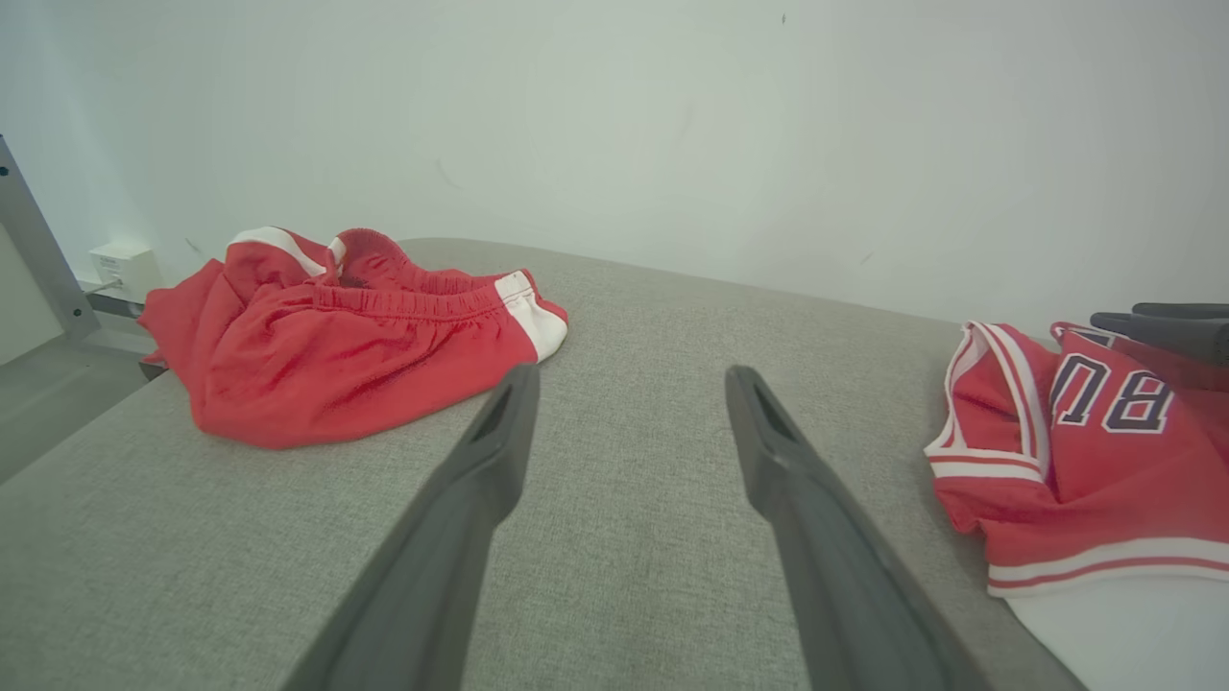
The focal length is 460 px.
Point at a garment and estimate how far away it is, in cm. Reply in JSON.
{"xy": [326, 342], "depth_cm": 25.8}
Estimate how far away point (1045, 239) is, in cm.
56.8
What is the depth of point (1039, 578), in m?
0.198
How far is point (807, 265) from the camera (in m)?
0.629
